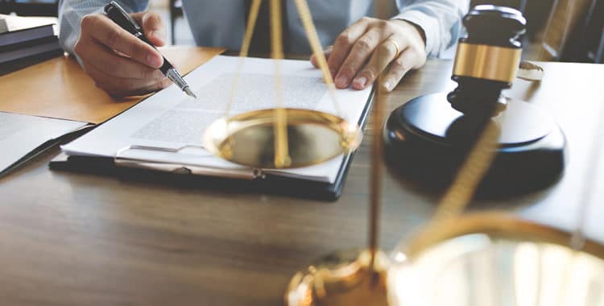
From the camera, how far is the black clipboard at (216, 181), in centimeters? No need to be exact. 45cm.
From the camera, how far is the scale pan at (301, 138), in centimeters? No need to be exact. 38cm.
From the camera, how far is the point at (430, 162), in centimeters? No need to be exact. 45cm.
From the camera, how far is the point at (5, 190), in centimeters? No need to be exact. 45cm.
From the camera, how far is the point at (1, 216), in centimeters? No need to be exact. 42cm.
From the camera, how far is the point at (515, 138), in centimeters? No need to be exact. 44cm.
